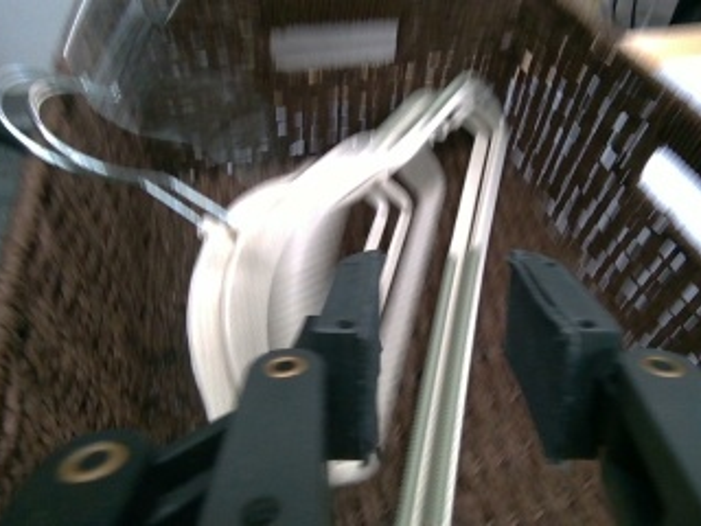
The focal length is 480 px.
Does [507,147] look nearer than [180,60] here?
No

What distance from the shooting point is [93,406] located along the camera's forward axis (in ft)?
0.547

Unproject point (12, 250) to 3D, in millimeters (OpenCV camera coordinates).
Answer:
(-92, -3, 138)

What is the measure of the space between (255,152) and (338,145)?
0.189ft

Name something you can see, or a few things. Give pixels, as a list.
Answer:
- thin hanger bar (458, 362)
- clear plastic hanger (119, 99)

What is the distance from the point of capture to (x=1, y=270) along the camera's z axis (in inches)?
5.26

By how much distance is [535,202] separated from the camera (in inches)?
12.40

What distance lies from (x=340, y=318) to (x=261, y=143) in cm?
26.4

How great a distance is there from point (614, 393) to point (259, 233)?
154 millimetres

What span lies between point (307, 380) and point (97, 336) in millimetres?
138

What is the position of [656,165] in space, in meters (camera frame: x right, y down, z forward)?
(0.149, -0.048, 0.217)

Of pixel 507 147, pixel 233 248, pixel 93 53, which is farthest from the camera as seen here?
pixel 507 147

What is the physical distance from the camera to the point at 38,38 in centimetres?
114.0

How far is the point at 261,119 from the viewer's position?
0.312 meters

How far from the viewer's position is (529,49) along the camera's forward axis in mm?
299

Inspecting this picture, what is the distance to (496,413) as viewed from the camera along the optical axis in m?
0.228

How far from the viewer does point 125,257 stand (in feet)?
0.765

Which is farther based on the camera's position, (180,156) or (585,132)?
(180,156)
